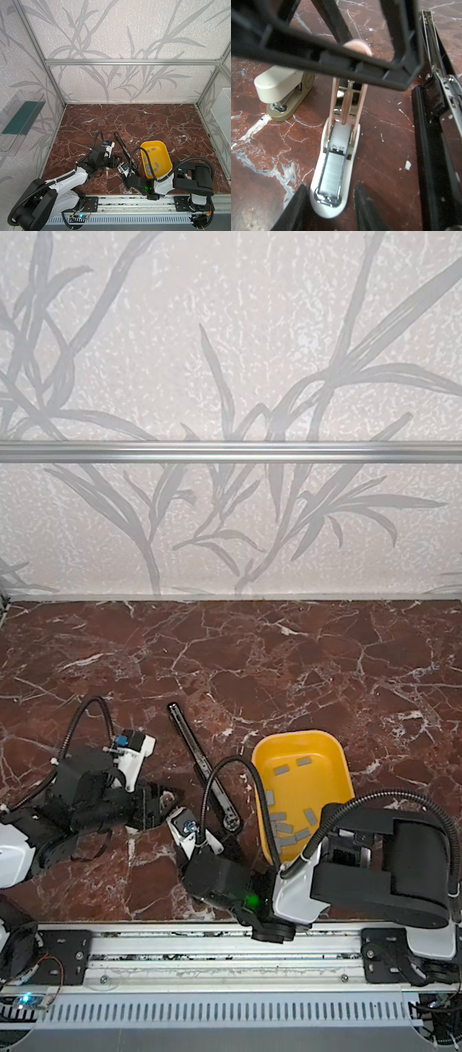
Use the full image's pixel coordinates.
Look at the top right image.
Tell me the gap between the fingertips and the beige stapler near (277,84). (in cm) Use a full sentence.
Measured at the fingertips, my distance to the beige stapler near (277,84) is 8.6 cm.
